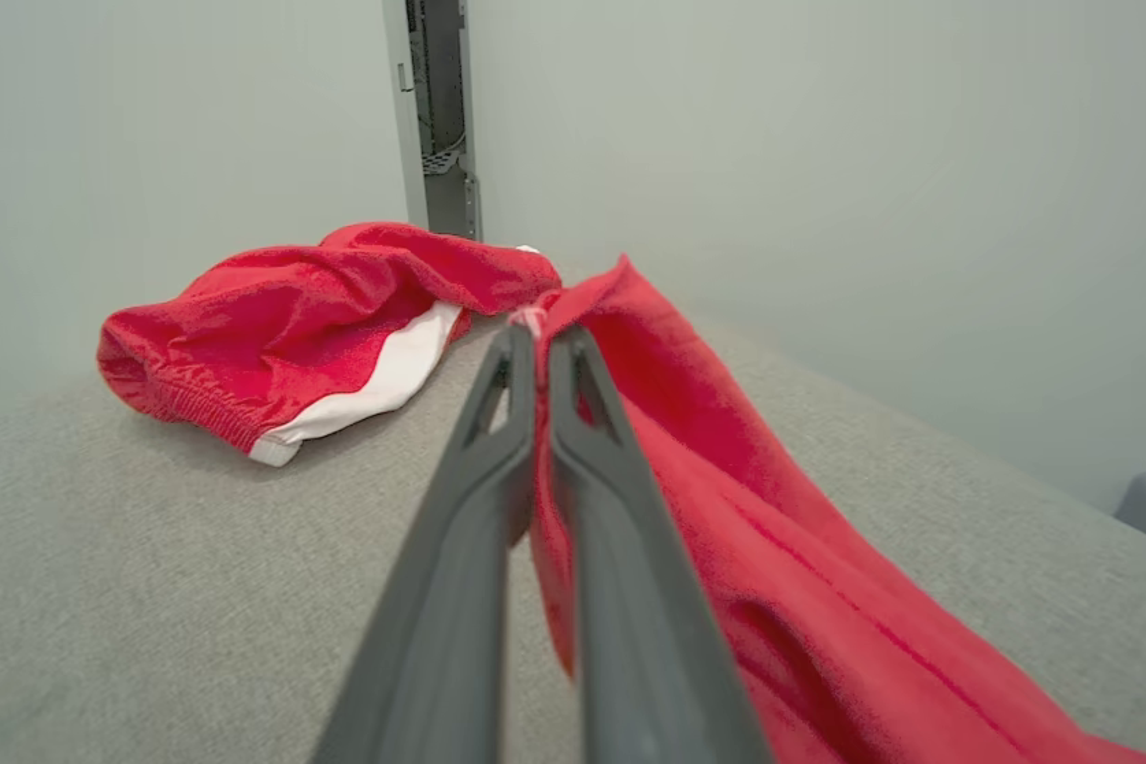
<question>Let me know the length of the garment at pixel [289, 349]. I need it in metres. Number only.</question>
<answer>0.219</answer>
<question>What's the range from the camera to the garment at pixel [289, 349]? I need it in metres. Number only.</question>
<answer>0.390</answer>
